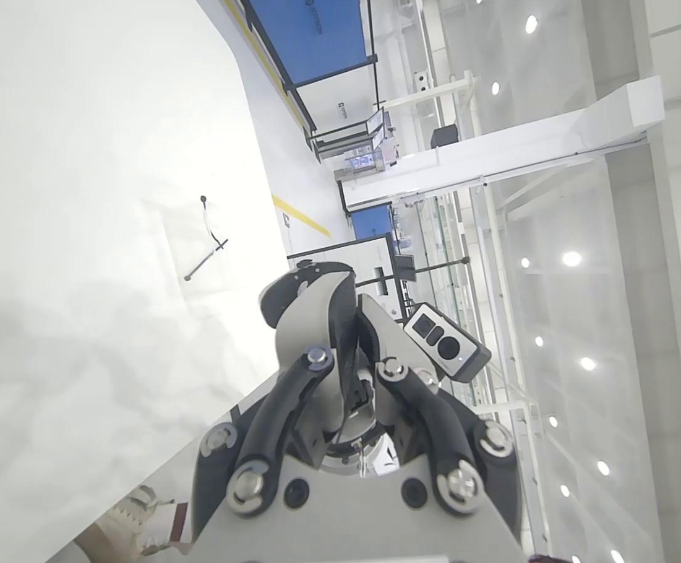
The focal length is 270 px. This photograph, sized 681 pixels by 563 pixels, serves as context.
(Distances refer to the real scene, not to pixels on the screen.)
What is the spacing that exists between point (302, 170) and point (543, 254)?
320.5 centimetres

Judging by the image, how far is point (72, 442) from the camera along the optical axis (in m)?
0.170

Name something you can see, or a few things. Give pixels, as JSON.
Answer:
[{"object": "spare zip ties", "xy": [221, 245]}]

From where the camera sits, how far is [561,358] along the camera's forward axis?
11.342 feet

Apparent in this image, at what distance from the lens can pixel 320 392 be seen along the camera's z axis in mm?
86

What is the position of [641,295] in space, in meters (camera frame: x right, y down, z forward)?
(3.039, 0.133, 2.631)

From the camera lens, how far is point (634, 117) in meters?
2.380

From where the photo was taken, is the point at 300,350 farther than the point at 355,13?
No

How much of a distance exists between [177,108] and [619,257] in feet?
12.699

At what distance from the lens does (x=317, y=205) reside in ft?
8.539

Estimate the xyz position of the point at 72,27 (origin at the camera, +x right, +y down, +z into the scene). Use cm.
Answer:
(-20.2, -19.2, 21.9)

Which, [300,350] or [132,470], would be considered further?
[132,470]

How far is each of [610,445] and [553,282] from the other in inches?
77.78

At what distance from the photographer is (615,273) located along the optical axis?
2.747 m

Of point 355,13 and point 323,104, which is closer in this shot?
point 355,13

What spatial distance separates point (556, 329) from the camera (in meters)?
3.452

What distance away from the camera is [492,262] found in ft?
13.411

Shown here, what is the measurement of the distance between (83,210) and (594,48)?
13.927 ft
